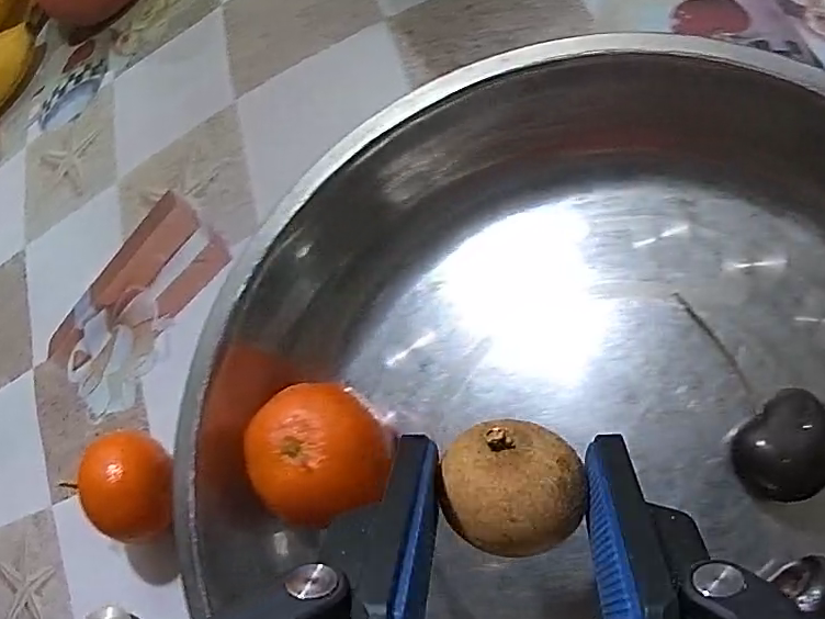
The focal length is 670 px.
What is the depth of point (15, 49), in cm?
28.3
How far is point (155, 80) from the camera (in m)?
0.262
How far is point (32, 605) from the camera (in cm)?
20.4
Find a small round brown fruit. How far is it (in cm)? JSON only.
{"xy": [509, 476], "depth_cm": 10.9}
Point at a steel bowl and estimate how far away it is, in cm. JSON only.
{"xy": [637, 234], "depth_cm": 18.7}
